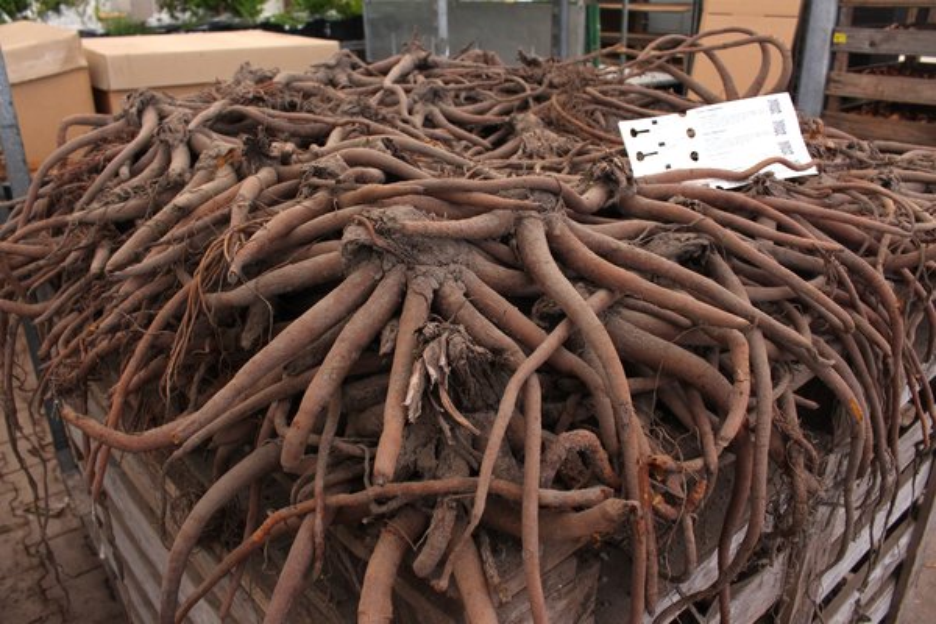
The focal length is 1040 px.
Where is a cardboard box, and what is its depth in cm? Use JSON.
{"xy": [191, 61], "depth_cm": 203.1}
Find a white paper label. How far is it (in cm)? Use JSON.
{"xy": [719, 139], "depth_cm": 125.0}
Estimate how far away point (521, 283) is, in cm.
96.1
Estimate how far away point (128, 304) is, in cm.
104.5
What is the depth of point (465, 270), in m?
0.943
